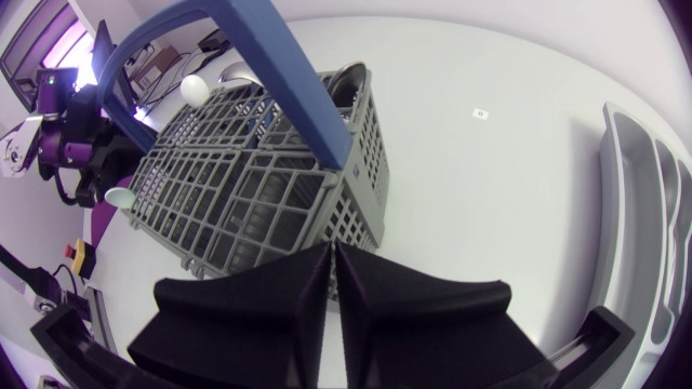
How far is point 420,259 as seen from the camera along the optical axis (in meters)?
0.188

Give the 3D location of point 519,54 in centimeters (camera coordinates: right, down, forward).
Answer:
(30.5, -21.3, 28.2)

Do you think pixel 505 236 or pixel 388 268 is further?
pixel 505 236

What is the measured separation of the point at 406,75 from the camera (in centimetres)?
32.4

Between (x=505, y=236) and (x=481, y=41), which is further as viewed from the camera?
(x=481, y=41)

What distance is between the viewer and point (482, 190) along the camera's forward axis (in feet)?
0.655

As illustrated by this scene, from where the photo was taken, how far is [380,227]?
18.5 cm

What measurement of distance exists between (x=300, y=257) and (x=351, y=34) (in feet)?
1.690

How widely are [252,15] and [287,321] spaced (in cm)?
8.5

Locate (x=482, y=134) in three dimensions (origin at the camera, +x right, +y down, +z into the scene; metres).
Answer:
(0.160, -0.052, 0.231)

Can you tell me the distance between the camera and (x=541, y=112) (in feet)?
0.712

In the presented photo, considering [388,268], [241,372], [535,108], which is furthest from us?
[535,108]

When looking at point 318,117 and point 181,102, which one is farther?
point 181,102

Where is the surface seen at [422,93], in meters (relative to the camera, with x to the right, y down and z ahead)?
(0.112, -0.116, 0.293)

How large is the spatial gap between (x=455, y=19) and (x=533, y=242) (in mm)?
462

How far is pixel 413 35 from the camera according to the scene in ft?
1.270

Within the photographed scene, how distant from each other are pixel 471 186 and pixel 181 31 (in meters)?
1.819

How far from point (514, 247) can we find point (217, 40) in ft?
3.258

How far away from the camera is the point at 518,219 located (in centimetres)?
17.3

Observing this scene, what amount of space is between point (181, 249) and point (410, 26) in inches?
20.49

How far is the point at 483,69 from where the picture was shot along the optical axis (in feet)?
0.932

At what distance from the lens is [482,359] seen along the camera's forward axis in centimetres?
2.9

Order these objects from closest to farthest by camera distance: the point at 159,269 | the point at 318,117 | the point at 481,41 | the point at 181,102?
the point at 318,117, the point at 159,269, the point at 481,41, the point at 181,102
